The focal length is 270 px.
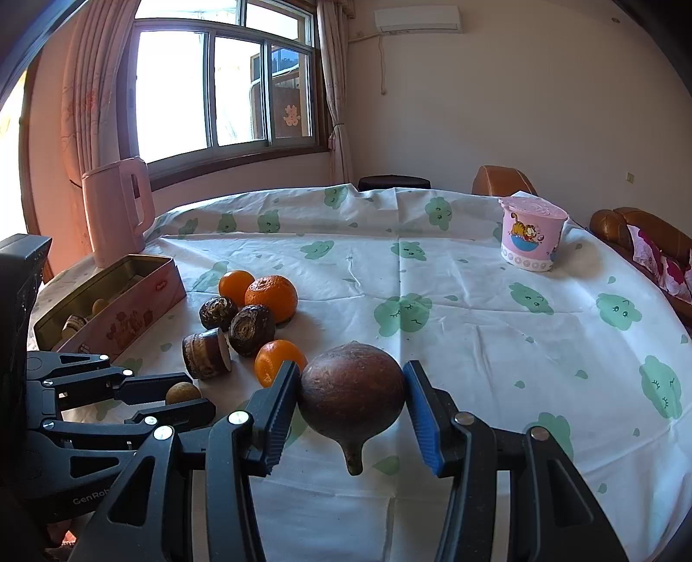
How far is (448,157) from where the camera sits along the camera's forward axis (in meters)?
2.004

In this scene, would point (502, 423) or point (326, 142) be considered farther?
point (326, 142)

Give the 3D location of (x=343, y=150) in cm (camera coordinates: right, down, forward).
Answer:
(-5.1, -131.5, 211.4)

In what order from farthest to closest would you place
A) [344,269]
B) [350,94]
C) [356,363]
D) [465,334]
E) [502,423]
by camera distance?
[350,94] → [344,269] → [465,334] → [502,423] → [356,363]

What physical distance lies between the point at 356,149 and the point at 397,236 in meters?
2.341

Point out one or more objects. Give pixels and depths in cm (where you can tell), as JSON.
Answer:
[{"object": "pink cartoon cup", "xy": [530, 234], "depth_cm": 27.0}, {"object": "pink kettle", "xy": [117, 208]}, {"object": "large brown fruit", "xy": [350, 398], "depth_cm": 9.3}]

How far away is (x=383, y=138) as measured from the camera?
7.053 ft

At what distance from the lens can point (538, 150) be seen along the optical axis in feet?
5.185

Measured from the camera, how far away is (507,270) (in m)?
0.296

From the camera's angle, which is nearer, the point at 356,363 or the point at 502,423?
the point at 356,363

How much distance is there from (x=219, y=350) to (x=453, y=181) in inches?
96.31

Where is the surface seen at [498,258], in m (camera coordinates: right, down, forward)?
(0.210, -0.055, 0.327)

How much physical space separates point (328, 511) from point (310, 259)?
0.933 feet

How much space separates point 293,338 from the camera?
208mm

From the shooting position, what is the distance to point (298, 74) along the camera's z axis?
1675 millimetres

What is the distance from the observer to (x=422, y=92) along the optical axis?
1.778m

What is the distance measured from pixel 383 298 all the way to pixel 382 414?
159 mm

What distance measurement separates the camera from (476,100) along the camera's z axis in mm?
1607
